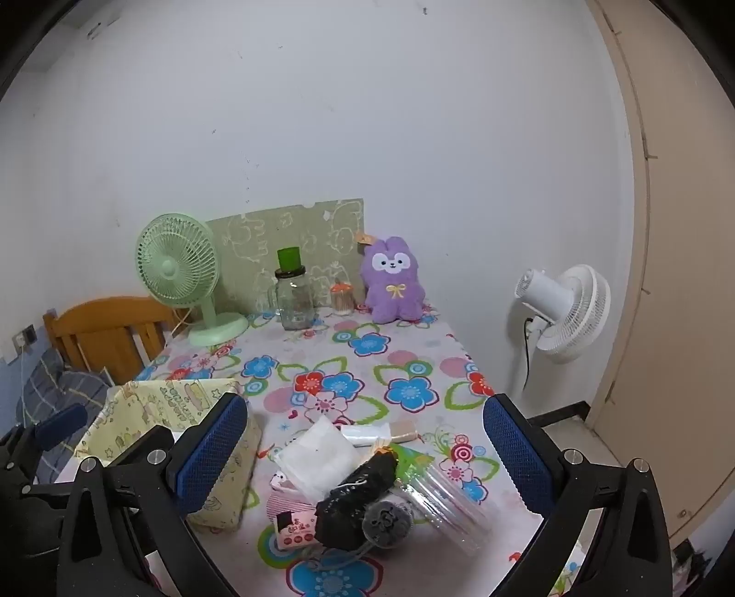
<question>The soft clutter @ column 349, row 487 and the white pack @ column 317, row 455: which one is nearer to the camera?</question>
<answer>The soft clutter.</answer>
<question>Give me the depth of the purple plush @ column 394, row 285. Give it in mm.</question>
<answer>The depth is 627 millimetres.</answer>
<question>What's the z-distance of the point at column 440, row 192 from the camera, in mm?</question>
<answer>The camera is 675 millimetres from the point at column 440, row 192.</answer>
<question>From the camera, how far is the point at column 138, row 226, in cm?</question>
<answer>Close to 63.0 centimetres.</answer>
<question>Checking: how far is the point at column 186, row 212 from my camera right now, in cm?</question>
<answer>About 64.0 centimetres.</answer>
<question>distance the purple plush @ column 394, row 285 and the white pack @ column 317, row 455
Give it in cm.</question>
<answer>About 44.3 centimetres apart.</answer>
